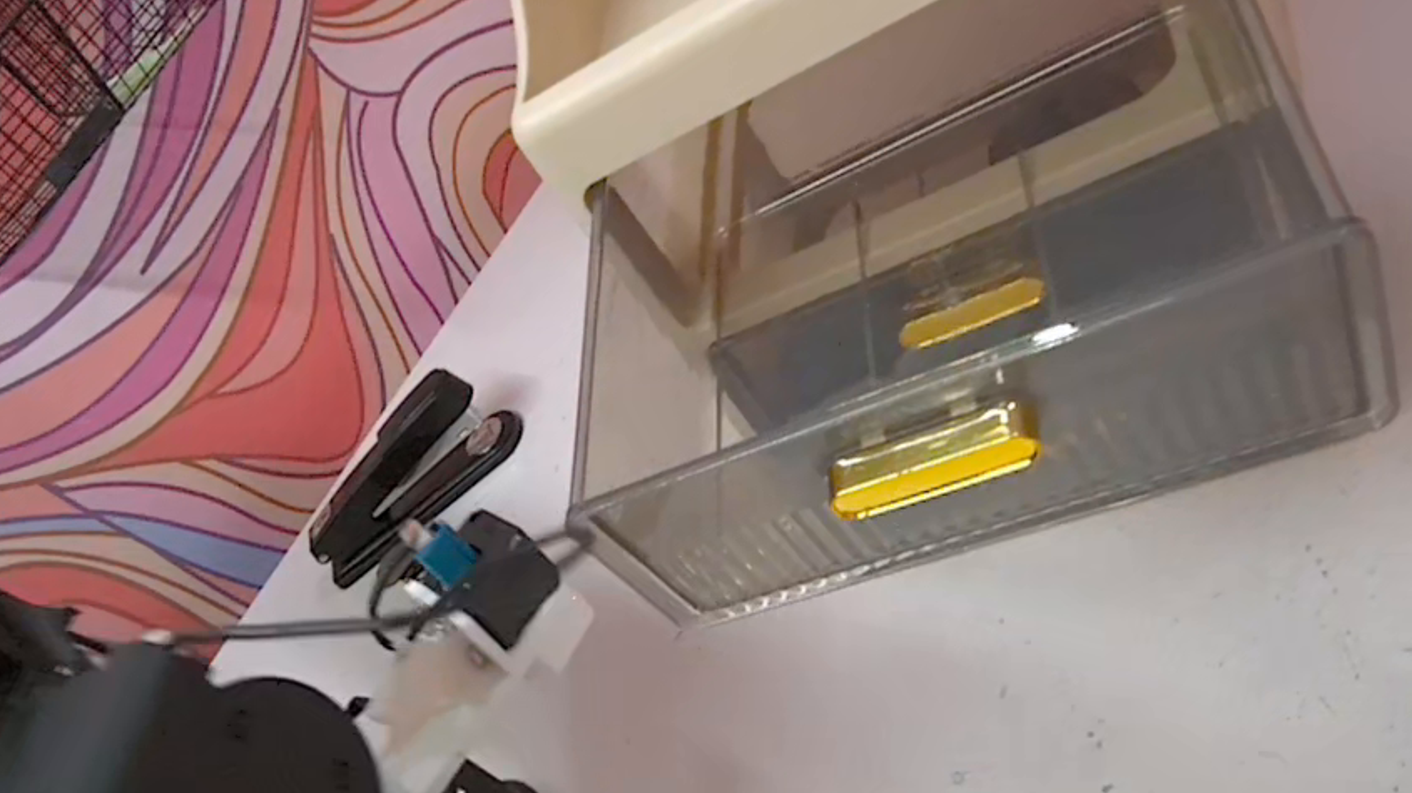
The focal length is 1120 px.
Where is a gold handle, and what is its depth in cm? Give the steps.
Position in the image: (981, 444)
Edge pixels: (833, 493), (1034, 429)
Span in the image = √((1034 - 833)² + (493 - 429)²) = 211 px
Actual span ≈ 4.9 cm
Depth = focal length · actual span / span in the image = 1120 · 4.9 / 211 = 26.0 cm
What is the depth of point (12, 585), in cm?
73.6
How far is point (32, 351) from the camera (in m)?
0.722
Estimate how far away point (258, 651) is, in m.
0.744
